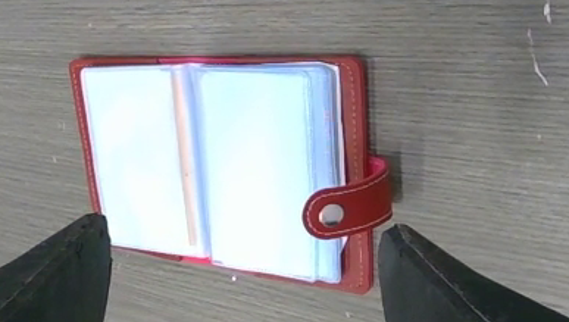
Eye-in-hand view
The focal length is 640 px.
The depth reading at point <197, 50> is two hundred ninety-two millimetres.
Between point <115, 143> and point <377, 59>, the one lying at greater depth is point <115, 143>.
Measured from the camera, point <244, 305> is three hundred twenty-two millimetres away.
